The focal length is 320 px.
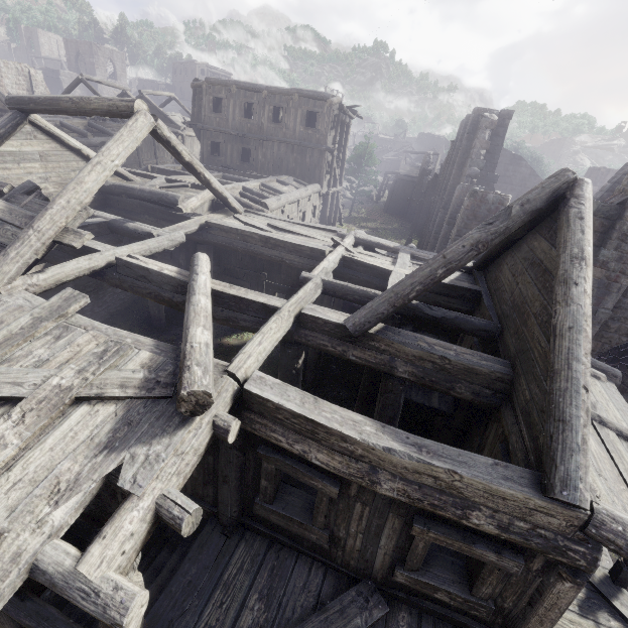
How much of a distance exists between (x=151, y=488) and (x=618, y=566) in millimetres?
8052

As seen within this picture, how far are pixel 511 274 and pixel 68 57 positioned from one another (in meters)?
73.8

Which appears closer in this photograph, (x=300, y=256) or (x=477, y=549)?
(x=477, y=549)

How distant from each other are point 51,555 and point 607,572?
29.4 feet

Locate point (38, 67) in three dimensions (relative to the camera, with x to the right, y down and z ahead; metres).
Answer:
(-40.66, -36.46, 47.46)

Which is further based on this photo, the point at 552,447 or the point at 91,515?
the point at 91,515

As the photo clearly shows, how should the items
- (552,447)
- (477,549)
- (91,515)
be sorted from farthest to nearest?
(91,515), (477,549), (552,447)

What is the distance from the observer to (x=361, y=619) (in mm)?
4805

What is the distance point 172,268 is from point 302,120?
59.7 feet

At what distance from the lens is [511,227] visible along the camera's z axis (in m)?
5.76

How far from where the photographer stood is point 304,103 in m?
20.8

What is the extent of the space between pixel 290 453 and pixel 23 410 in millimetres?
3404

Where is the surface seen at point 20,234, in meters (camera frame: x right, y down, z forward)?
(-5.46, -1.48, 5.96)

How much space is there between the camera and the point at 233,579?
5.13 metres

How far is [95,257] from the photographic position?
7.25 metres

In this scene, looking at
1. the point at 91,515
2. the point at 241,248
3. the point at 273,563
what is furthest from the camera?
the point at 241,248

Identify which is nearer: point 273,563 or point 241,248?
point 273,563

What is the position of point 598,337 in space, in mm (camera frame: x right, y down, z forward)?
(11096, 908, 12692)

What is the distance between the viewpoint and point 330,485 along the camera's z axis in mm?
4627

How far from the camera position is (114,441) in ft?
12.3

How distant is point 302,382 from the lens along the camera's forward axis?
1275 centimetres

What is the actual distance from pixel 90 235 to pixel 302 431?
585 cm

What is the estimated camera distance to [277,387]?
4.61 m
